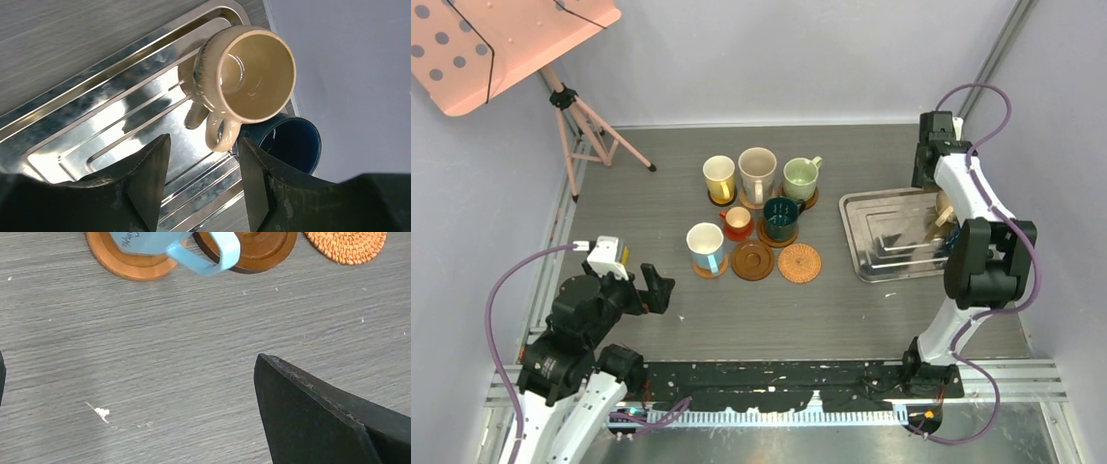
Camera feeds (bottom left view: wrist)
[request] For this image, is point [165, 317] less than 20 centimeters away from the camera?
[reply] no
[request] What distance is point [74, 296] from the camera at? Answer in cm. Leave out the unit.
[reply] 33.6
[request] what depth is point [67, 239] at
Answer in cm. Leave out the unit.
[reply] 34.2
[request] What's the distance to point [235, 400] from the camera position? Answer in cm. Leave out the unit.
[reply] 37.8
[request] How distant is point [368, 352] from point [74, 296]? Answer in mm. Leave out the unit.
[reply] 283
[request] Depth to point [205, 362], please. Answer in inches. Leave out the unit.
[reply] 14.7
